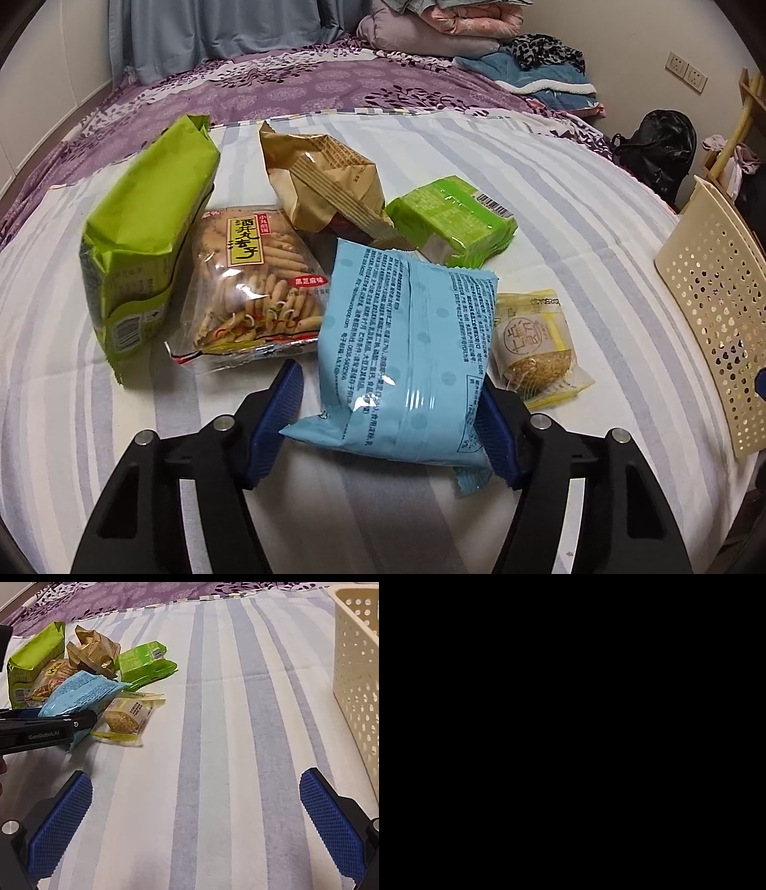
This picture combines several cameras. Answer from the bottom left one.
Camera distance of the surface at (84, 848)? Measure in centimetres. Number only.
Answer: 18.3
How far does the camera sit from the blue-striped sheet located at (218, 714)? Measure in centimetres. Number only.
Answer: 24.9
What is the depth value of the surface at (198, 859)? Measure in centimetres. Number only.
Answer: 16.5
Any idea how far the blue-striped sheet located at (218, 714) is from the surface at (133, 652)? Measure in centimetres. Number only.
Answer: 15.1
